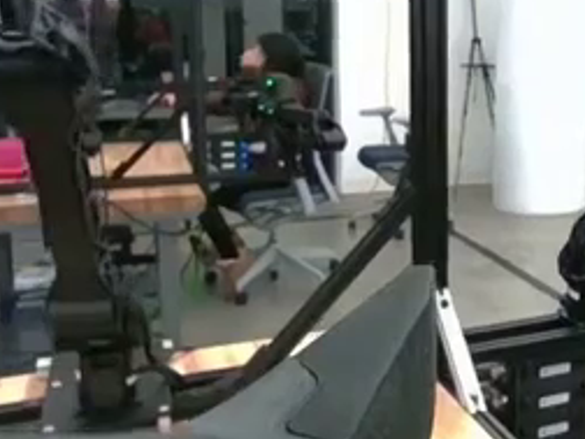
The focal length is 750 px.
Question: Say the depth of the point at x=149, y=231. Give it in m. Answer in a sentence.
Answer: From where the picture was taken, the point at x=149, y=231 is about 2.290 m away.

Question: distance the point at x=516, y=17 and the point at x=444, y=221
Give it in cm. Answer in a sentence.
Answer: A string stretched from the point at x=516, y=17 to the point at x=444, y=221 would measure 394.6 cm.

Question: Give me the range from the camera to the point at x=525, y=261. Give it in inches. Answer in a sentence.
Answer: The range from the camera to the point at x=525, y=261 is 150.5 in.

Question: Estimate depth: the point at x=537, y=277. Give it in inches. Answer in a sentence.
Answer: Seen from the camera, the point at x=537, y=277 lies at a depth of 141.4 in.

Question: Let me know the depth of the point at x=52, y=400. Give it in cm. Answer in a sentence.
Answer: The depth of the point at x=52, y=400 is 89.4 cm.

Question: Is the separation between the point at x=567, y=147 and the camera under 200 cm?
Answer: No.

